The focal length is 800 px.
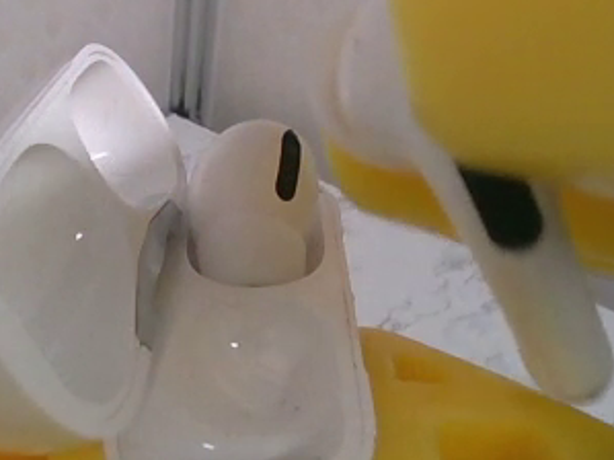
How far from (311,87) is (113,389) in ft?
2.57

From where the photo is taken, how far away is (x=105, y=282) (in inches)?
3.16

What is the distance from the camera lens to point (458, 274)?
691mm

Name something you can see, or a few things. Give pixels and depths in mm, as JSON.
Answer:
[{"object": "open case", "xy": [245, 405], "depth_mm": 74}]

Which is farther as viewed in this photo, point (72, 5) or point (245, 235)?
point (72, 5)

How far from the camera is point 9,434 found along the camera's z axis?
6.8cm

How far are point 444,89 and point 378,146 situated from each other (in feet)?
0.06

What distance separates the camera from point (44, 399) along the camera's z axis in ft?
0.22

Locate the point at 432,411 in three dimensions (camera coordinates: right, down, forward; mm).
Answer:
(12, 17, 80)

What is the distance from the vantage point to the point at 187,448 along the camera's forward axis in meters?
0.07

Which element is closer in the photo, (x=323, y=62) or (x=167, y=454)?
(x=167, y=454)

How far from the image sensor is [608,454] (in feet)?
0.25

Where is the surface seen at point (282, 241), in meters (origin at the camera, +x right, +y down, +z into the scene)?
(-0.003, 0.001, 0.092)

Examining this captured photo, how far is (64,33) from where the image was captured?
2.393 ft

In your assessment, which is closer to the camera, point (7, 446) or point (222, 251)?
point (7, 446)

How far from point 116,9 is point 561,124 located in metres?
0.79

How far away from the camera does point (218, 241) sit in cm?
9.2
